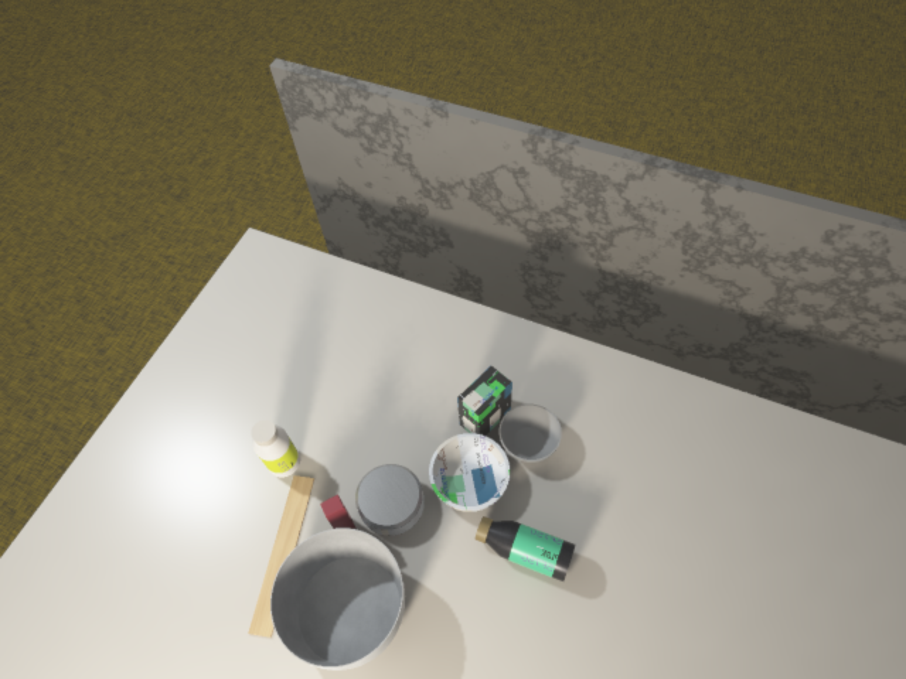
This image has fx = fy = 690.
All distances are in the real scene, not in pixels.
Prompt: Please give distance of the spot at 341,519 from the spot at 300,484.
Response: ~11.1 cm

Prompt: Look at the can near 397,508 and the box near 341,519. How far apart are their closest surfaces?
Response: ~1.1 cm

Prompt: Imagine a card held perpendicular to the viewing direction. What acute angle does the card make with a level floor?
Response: ~32 deg

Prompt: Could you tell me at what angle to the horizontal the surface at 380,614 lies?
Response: ~0 deg

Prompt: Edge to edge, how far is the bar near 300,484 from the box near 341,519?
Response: ~4.2 cm

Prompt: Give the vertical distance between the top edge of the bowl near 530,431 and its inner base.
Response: ~3.0 cm

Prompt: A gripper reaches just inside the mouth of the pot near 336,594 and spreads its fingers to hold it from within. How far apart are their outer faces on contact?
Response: ~14.4 cm

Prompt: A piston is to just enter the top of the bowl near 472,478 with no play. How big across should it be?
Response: ~9.4 cm

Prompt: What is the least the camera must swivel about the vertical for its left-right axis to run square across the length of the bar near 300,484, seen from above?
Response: ~13 deg

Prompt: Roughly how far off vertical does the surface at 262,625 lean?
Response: ~90 deg

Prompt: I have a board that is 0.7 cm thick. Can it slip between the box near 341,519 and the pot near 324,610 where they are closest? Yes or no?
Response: yes

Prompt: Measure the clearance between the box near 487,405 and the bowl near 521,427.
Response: ~0.9 cm

